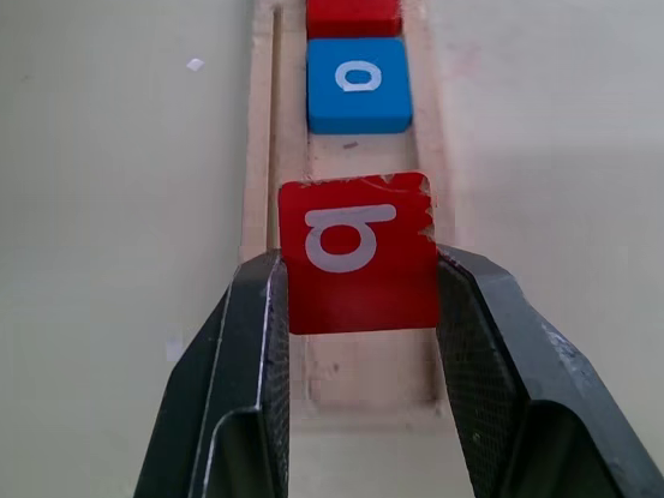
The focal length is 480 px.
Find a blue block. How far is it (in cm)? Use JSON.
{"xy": [359, 94], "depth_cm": 14.7}
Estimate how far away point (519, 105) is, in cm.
15.8
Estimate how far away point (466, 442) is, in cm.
7.8
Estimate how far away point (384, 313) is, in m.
0.094
